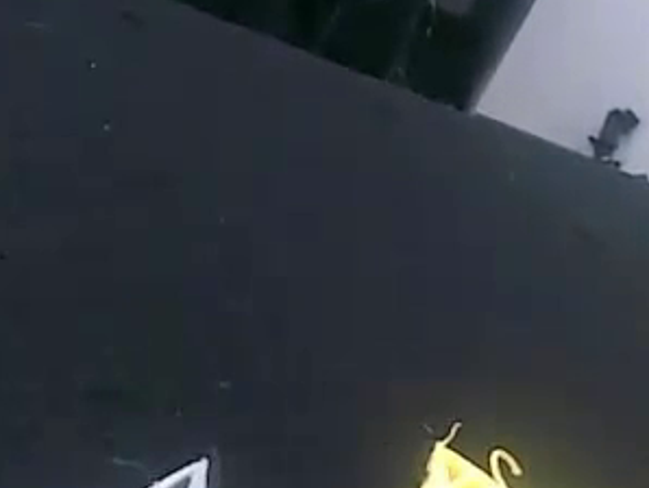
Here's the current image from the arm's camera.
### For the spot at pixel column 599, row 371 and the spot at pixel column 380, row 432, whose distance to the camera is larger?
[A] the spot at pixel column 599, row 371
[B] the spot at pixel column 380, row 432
A

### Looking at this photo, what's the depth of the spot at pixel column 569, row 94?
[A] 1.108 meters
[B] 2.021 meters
B

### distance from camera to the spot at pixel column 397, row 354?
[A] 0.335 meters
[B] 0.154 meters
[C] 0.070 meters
A

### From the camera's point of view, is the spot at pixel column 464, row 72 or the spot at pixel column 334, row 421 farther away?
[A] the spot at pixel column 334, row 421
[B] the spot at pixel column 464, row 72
B

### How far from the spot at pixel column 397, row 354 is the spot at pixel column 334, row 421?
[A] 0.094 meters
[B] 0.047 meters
B

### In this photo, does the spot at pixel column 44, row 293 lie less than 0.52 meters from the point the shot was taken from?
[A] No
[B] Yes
B

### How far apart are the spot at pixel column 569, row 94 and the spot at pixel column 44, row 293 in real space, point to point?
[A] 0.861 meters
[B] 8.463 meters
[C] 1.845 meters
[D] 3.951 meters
C

